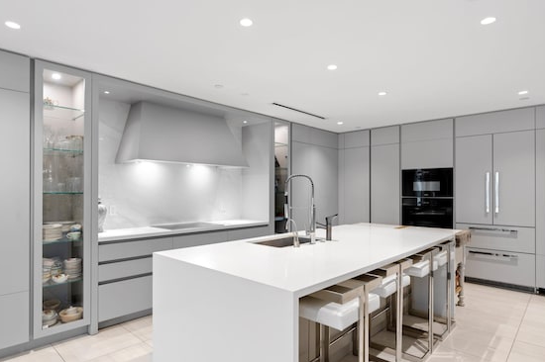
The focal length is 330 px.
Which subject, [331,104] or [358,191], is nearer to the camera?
[331,104]

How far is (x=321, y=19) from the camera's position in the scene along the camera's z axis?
214cm

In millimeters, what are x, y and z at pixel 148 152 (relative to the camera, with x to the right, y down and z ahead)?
(-1379, -313, 3634)

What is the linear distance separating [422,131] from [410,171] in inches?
26.2

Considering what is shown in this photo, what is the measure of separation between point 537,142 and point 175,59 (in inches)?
180

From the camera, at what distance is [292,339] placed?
4.92 ft

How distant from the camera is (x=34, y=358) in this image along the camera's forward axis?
8.55 feet

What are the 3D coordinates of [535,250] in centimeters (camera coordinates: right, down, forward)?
(338, 90, 446)

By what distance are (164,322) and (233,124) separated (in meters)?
3.52

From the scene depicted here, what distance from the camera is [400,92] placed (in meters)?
3.80

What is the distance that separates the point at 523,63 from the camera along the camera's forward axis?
3.00 metres

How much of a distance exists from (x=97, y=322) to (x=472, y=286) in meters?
4.76

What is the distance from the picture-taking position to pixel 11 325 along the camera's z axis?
8.40 ft

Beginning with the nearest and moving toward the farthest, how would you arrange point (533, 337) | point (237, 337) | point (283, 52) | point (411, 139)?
point (237, 337) → point (283, 52) → point (533, 337) → point (411, 139)

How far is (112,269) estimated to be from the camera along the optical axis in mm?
3174

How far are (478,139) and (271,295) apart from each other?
455 cm

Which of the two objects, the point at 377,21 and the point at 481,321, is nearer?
the point at 377,21

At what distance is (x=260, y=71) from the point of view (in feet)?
10.2

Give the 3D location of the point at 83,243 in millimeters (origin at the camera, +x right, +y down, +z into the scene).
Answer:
(-1725, 574, 2977)

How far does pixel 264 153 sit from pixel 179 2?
3213mm

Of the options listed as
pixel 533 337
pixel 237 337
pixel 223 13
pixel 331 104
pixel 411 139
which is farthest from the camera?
pixel 411 139

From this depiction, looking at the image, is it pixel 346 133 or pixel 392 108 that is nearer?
pixel 392 108

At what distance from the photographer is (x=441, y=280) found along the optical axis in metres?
3.43
